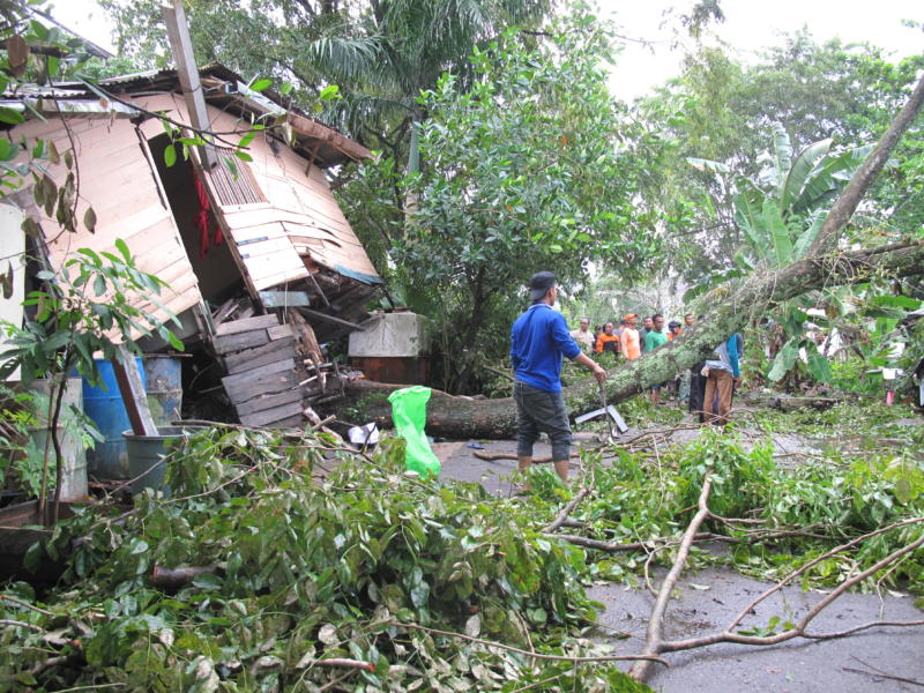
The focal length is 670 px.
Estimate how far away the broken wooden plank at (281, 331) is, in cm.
843.8
